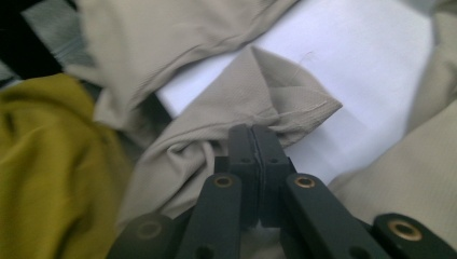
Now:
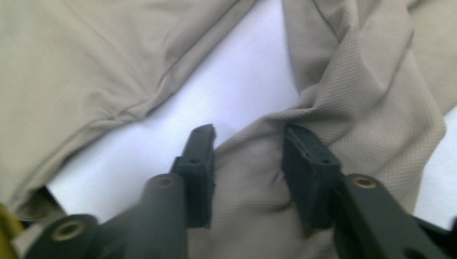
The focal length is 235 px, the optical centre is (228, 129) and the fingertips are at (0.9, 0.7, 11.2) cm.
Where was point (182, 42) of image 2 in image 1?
out of view
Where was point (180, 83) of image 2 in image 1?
[269, 25]
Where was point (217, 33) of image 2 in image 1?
out of view
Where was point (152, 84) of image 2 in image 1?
[246, 22]
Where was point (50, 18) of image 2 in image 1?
out of view
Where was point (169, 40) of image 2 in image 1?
out of view
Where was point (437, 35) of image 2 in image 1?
out of view
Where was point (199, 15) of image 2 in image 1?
out of view
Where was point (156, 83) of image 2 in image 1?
[250, 22]
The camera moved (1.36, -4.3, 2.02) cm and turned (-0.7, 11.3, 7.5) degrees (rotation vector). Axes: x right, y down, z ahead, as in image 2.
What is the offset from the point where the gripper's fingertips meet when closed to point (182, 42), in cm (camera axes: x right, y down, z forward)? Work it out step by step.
Same point in image 1: out of view, so can't triangulate
Depth by eye ~ 12.9 cm
Right of the camera = (x - centre x) * depth / focal length = (182 - 228) * 12.9 / 235 = -2.5 cm
Down from the camera = (y - centre y) * depth / focal length = (42 - 129) * 12.9 / 235 = -4.8 cm
From the fingertips = (right, down, depth) - fingertips = (-2.5, -4.8, 12.9) - (0.9, 0.7, 11.2) = (-3.4, -5.5, 1.7) cm
Between the fingers? no
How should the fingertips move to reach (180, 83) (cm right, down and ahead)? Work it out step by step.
Same point in image 1: (269, 25)
Lens distortion: small
Without the rotation = (269, 25) rotated by (0.7, -11.3, -7.5) degrees = (208, 21)
Shift in y = 21 - 83 = -62 px
Pixels from centre = 21 - 129 = -108 px
Depth = (focal length * move down - pixels from centre * move ahead) / shift = (235 * (-4.3) - (-108) * 2.02) / (-62) = (-1010.5 - (-218.16)) / (-62) = -792.34 / (-62) = 12.8 cm
Right of the camera = (x - centre x) * depth / focal length = (180 - 228) * 12.8 / 235 = -2.6 cm
Down from the camera = (y - centre y) * depth / focal length = (83 - 129) * 12.8 / 235 = -2.5 cm
From the fingertips = (right, down, depth) - fingertips = (-2.6, -2.5, 12.8) - (0.9, 0.7, 11.2) = (-3.5, -3.2, 1.6) cm
Between the fingers? no
